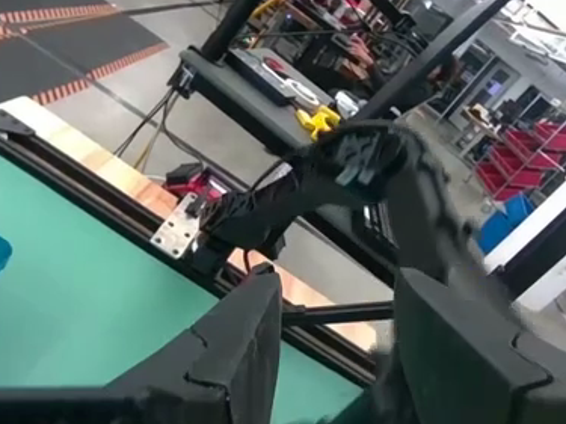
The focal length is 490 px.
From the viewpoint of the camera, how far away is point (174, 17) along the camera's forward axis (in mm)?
4556

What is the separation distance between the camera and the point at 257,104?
108.8 cm

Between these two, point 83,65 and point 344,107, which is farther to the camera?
point 83,65

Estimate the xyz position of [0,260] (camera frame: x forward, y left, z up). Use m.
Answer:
(0.499, 0.285, -0.049)

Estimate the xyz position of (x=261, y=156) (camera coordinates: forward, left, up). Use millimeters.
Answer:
(3514, 148, 402)

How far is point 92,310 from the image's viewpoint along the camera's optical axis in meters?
0.583

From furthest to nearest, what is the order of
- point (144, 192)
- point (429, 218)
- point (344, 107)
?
point (344, 107) > point (144, 192) > point (429, 218)

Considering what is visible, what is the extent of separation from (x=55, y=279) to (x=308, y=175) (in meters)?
0.328

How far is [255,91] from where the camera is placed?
1153 mm

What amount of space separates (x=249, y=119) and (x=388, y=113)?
30.3 centimetres

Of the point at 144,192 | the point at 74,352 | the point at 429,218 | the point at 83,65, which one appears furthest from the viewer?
the point at 83,65

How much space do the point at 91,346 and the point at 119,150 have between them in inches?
79.79

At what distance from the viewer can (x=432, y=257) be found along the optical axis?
0.295m

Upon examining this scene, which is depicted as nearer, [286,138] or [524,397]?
[524,397]

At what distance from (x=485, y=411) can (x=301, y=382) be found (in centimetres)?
66.7

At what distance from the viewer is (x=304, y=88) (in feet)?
4.363

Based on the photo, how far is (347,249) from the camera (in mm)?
1065

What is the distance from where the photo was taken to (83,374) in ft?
1.687

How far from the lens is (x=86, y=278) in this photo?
2.014 ft

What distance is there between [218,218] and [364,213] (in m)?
0.451

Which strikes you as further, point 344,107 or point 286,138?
point 344,107

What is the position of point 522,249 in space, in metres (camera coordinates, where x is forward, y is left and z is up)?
(0.630, -0.314, -0.049)

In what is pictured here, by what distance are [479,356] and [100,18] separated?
3.956m
